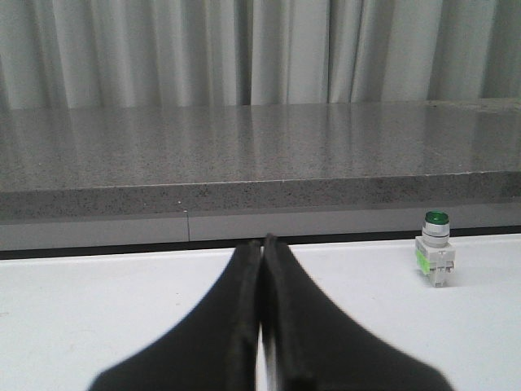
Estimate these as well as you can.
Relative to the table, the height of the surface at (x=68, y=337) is 0.0 cm.
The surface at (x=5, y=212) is 6.8 cm above the table.
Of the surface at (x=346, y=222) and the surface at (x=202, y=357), the surface at (x=202, y=357) is higher.
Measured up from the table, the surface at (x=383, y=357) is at 22.3 cm.
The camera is 27.1 cm above the table.
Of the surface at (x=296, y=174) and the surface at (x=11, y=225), the surface at (x=296, y=174) is higher.
